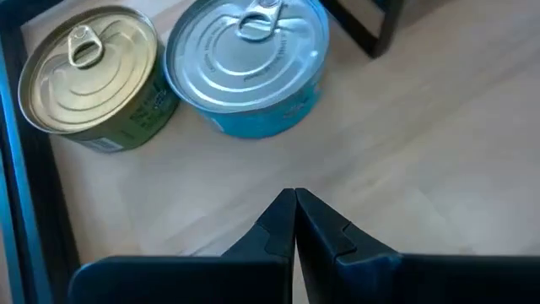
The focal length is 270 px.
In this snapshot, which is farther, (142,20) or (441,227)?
(142,20)

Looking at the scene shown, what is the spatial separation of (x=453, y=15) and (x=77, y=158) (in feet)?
0.826

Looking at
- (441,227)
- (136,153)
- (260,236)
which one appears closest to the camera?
(260,236)

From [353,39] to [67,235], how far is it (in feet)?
0.676

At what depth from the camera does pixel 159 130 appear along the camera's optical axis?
0.561ft

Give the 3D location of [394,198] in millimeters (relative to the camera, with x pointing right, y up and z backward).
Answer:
(61, -22, -136)

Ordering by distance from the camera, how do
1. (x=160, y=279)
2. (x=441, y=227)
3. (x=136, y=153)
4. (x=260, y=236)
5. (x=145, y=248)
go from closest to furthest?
(x=160, y=279)
(x=260, y=236)
(x=441, y=227)
(x=145, y=248)
(x=136, y=153)

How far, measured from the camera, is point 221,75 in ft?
0.455

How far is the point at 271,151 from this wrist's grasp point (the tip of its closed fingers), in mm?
51

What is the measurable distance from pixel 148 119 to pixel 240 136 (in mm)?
54

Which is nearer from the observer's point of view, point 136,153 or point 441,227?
point 441,227

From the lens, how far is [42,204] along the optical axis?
15.5cm

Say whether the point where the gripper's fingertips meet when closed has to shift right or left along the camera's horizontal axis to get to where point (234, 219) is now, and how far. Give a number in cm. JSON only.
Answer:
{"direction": "left", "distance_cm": 3.0}

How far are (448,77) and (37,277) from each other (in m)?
0.241

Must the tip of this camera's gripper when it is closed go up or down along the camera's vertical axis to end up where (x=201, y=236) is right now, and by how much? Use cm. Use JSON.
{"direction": "down", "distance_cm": 2.4}

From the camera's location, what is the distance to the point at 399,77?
15.7 cm

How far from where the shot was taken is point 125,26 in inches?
6.33

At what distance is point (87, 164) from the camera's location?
172 millimetres

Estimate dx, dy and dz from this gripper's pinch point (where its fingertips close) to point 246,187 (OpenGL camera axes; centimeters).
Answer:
(-2.4, 0.1, -4.1)

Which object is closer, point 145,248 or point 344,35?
point 145,248

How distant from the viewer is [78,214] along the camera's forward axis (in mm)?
162

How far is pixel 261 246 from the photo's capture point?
6.1 centimetres

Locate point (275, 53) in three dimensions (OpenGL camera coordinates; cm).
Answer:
(0.2, 5.1, -13.7)

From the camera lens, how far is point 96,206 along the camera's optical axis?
6.35 inches

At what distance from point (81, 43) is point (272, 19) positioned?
0.383 ft

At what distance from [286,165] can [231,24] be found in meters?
0.082

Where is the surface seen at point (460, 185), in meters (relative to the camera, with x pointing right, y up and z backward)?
(0.092, -0.015, -0.133)
